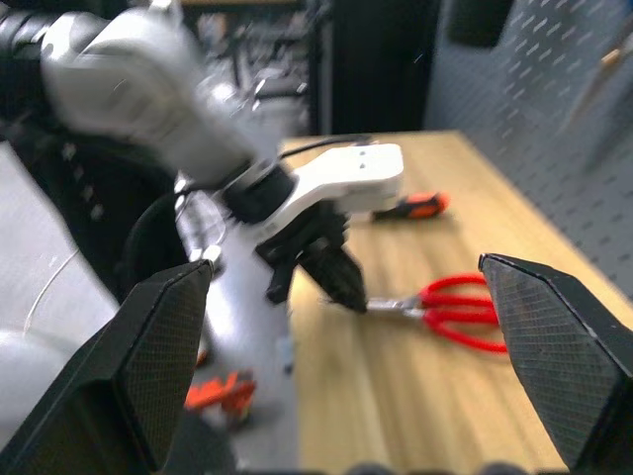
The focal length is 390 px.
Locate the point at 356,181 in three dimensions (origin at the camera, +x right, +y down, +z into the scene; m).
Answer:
(0.028, -0.037, 0.254)

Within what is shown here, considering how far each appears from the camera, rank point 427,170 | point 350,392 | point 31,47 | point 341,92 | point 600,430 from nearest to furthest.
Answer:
1. point 600,430
2. point 31,47
3. point 350,392
4. point 427,170
5. point 341,92

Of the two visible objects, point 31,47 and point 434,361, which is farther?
point 434,361

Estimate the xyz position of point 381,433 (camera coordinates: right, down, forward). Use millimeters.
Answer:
(43, 123, 245)

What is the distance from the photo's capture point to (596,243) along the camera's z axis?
374 millimetres

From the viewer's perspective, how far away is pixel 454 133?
60.8 cm

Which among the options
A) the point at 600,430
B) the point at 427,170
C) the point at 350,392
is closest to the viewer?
the point at 600,430

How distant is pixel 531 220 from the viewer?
412 mm

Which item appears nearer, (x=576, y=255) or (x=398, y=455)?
(x=398, y=455)

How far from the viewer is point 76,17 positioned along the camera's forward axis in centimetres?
20.6

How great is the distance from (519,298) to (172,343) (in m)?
0.075

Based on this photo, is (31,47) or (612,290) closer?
(31,47)

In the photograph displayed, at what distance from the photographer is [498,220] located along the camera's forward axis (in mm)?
416

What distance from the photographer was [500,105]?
51.8cm

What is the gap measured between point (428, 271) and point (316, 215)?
5.52 inches

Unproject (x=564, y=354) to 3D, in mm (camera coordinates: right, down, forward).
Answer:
(46, 21, 71)

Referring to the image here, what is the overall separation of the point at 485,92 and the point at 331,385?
1.575ft

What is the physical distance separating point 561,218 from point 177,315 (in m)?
0.455

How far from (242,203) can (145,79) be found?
0.315 feet

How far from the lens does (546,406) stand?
7.6 cm

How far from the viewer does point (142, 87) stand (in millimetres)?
206

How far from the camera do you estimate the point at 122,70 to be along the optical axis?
199 mm

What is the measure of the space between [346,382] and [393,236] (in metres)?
0.177
